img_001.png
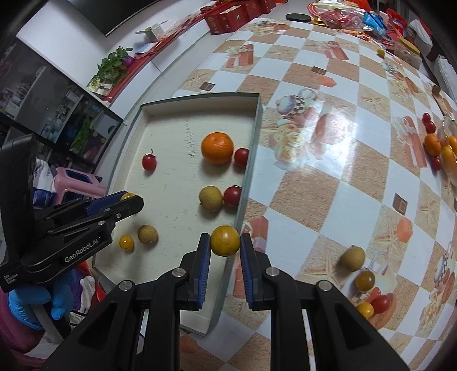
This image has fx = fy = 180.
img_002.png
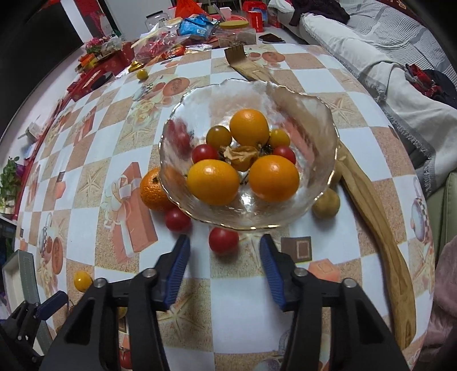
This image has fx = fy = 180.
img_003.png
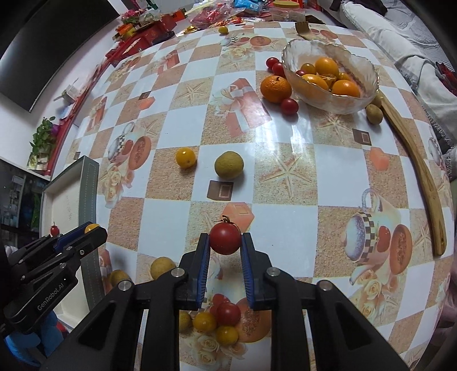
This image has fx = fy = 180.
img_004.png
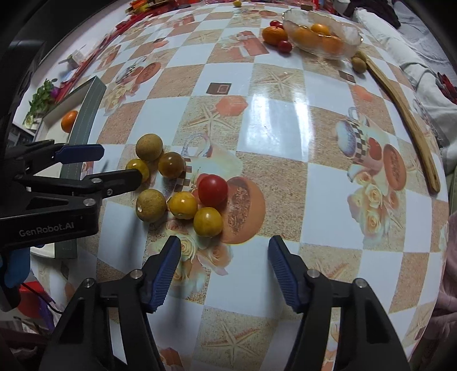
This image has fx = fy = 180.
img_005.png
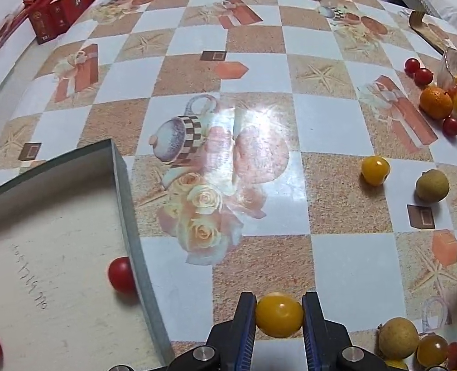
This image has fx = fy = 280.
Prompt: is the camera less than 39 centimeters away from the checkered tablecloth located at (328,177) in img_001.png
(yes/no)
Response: yes

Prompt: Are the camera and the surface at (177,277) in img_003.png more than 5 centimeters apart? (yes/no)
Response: yes

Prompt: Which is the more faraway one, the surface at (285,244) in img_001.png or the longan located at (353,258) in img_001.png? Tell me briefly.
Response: the surface at (285,244) in img_001.png

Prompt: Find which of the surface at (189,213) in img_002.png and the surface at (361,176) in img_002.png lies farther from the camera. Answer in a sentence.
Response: It's the surface at (361,176) in img_002.png.

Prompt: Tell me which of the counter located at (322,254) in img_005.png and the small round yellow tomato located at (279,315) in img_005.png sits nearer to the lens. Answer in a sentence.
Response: The small round yellow tomato is closer.

